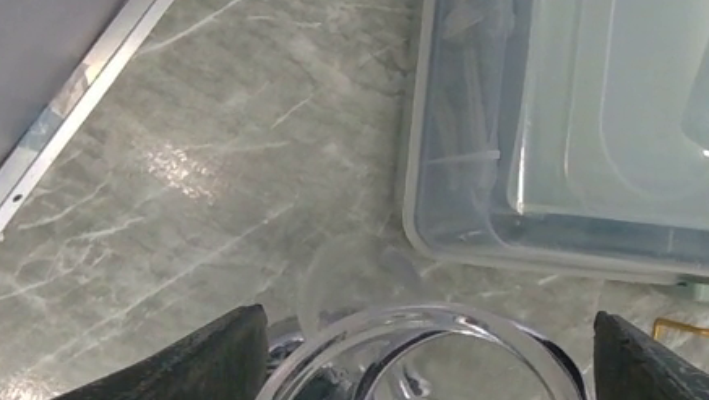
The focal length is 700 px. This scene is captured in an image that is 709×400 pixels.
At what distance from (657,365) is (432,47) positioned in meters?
0.293

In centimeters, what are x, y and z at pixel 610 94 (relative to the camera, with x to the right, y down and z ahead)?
(10.5, -4.3, 27.8)

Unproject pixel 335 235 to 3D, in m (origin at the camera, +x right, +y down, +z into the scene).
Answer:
(-0.011, 0.024, 0.479)

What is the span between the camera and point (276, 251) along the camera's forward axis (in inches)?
18.63

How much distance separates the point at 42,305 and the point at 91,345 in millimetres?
37

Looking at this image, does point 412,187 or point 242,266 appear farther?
point 242,266

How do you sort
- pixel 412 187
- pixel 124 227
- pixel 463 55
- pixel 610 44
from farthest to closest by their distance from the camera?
pixel 124 227 > pixel 412 187 > pixel 463 55 > pixel 610 44

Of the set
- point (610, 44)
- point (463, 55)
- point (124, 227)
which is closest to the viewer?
point (610, 44)

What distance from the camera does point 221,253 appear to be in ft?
1.537

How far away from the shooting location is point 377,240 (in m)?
0.483

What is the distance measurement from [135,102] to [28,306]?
0.460ft

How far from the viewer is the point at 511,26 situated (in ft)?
0.939

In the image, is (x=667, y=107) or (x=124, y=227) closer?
(x=667, y=107)

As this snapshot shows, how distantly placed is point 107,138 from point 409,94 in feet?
0.638

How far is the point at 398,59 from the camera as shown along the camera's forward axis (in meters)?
0.488

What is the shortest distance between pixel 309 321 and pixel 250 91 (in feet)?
0.510

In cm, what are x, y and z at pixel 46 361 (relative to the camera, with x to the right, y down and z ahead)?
(-18.6, 10.0, 45.3)

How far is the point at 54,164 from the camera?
17.93 inches

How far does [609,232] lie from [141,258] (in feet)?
0.967

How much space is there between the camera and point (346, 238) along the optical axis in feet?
1.575

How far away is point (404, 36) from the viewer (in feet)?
1.605

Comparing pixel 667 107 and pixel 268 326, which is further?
pixel 268 326

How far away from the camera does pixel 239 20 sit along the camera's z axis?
18.52 inches
